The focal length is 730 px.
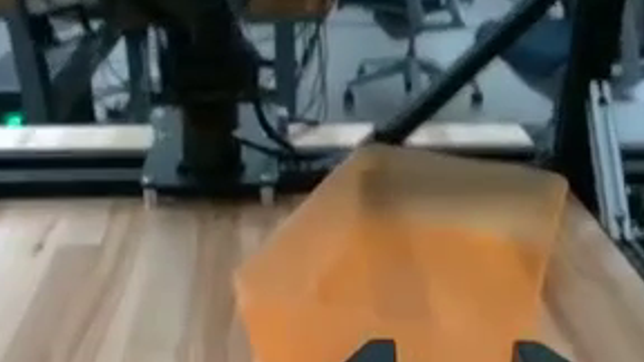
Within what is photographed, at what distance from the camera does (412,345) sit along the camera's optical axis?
0.414 meters

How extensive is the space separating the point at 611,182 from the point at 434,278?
0.681 ft

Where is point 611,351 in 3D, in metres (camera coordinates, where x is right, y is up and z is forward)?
(0.203, -0.119, 0.480)

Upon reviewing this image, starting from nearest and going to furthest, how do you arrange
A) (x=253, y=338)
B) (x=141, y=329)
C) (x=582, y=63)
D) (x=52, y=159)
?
(x=253, y=338), (x=141, y=329), (x=582, y=63), (x=52, y=159)

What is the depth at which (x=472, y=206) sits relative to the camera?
0.634 m

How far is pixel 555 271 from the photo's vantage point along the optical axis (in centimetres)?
57.7

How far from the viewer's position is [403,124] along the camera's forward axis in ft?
2.365

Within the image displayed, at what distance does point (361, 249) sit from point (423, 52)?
9.205 ft

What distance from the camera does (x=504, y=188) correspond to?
0.616m

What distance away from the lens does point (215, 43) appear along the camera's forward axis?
24.94 inches

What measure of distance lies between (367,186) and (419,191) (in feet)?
0.155

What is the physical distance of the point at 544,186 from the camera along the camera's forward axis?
58.8 centimetres

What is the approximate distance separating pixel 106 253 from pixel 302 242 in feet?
0.578

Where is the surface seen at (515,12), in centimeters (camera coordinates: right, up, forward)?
(17.8, 15.3, 66.3)

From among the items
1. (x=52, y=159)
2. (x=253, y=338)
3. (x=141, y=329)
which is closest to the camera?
(x=253, y=338)

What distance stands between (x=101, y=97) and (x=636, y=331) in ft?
6.678

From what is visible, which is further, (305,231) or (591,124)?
(591,124)

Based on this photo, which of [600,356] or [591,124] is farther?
[591,124]

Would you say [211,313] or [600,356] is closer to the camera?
[600,356]

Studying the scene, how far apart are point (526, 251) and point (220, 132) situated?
29.9cm

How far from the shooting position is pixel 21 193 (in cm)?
70.5

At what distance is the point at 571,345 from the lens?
48.9 cm

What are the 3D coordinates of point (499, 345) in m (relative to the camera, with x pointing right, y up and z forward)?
(0.101, -0.093, 0.395)
